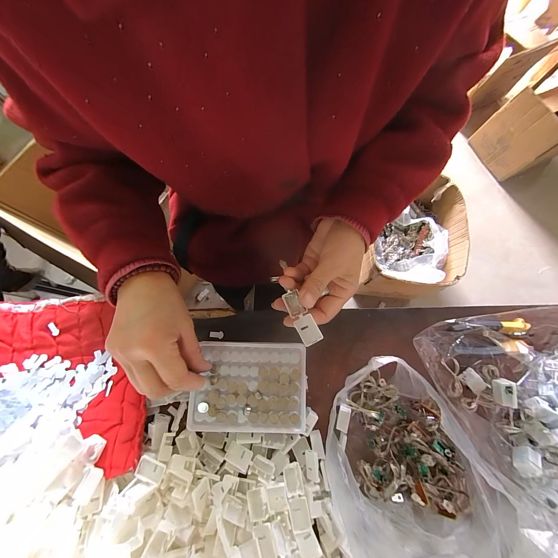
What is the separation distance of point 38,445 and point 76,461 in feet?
0.182

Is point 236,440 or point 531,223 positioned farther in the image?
point 531,223

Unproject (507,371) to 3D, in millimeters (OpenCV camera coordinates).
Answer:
(266, 107, 283)

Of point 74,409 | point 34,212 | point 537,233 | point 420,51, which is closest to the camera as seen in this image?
point 420,51

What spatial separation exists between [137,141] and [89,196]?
0.289ft

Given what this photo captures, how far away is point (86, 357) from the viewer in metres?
0.300

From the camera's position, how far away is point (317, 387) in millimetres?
308

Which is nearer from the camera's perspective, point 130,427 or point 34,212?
point 130,427

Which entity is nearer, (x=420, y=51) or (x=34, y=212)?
(x=420, y=51)

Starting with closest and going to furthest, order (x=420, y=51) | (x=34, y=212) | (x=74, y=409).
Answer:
(x=420, y=51) → (x=74, y=409) → (x=34, y=212)

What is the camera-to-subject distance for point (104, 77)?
170mm

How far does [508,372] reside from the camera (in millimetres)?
283

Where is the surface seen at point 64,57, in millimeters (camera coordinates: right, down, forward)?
(-137, -141, 155)

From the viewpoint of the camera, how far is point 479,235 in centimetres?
125.0

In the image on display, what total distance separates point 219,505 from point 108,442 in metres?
0.132

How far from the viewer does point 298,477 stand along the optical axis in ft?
0.854

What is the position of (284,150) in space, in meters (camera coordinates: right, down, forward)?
(0.004, -0.115, 0.217)

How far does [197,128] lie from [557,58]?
6.482 ft

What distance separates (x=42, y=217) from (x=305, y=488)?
912mm

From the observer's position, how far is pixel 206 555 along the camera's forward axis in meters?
0.227

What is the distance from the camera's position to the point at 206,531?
0.757 ft

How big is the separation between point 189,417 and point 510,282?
148.7 centimetres

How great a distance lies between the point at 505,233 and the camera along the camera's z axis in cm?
121.3
